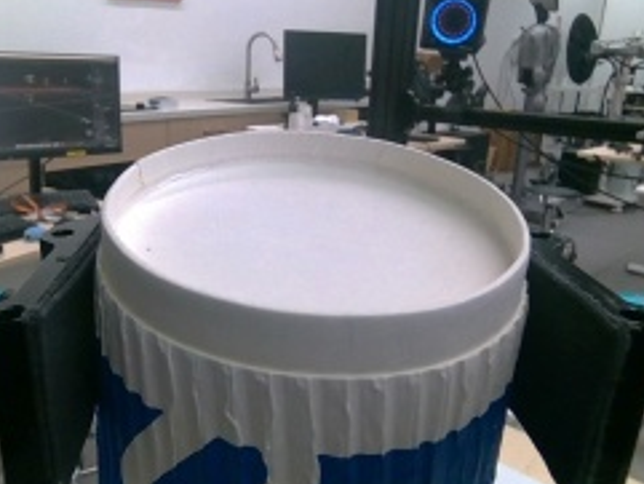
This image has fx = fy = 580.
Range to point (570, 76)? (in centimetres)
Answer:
Roughly 571.2 centimetres.
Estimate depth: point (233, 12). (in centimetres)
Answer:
Close to 344.4 centimetres.
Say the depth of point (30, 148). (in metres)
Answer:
That's 1.698 metres.
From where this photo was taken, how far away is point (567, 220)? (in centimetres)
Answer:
441.5 centimetres or so.
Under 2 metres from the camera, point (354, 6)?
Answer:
No
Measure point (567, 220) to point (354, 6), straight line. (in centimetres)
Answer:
My estimate is 215.3 centimetres.
